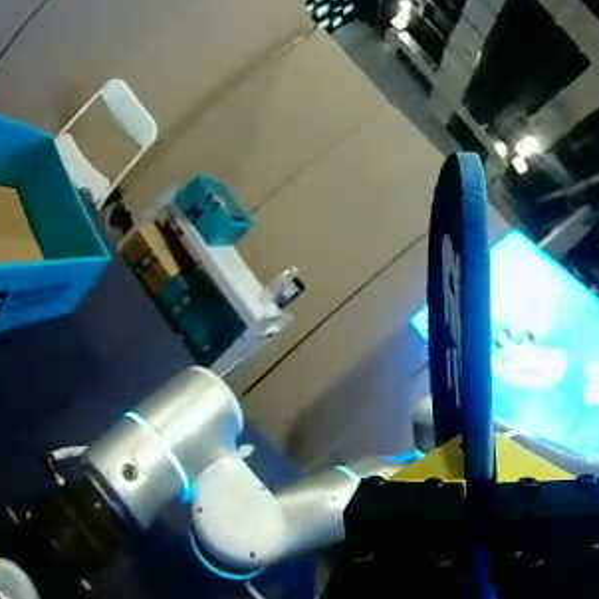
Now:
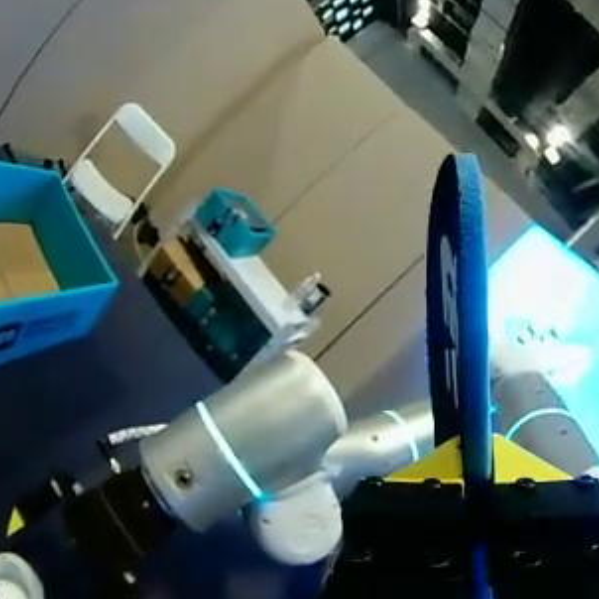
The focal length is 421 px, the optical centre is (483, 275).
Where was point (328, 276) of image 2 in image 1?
[304, 271]
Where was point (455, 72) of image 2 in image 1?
[429, 76]
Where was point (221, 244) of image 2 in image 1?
[199, 231]
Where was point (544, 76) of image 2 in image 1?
[517, 86]
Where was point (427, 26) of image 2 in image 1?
[406, 29]
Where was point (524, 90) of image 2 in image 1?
[494, 99]
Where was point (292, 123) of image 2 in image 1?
[273, 115]
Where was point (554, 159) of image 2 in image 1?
[521, 169]
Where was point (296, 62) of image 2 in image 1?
[280, 53]
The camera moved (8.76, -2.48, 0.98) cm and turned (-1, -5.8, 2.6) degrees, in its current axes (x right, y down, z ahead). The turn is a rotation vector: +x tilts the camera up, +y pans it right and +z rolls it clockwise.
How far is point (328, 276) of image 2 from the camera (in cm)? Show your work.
Same point in image 1: (304, 271)
Lens distortion: too large to triangulate
Estimated depth ≈ 210.4 cm
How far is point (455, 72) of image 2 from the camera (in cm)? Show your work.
Same point in image 1: (429, 76)
Lens distortion: too large to triangulate
Estimated depth ≈ 715.6 cm
